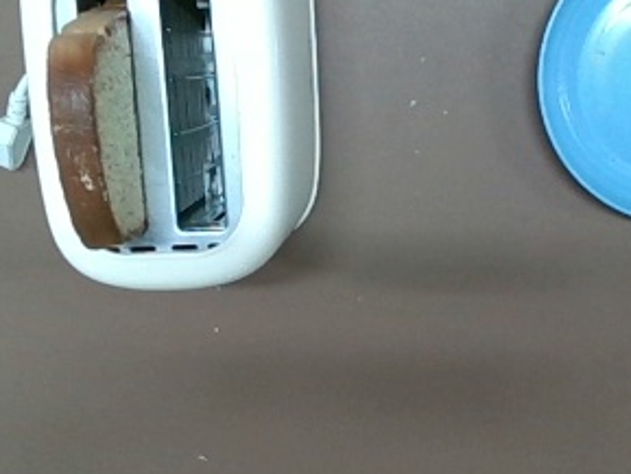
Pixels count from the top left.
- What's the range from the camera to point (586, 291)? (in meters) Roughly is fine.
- Its depth is about 0.59 m.
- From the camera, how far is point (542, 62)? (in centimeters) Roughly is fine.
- Its depth is about 54 cm.
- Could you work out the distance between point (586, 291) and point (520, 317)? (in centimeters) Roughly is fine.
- They're about 5 cm apart.
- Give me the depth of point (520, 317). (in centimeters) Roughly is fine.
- 60 cm or so.
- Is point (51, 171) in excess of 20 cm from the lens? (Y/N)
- Y
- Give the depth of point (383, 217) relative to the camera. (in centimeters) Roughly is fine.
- It's 59 cm away.
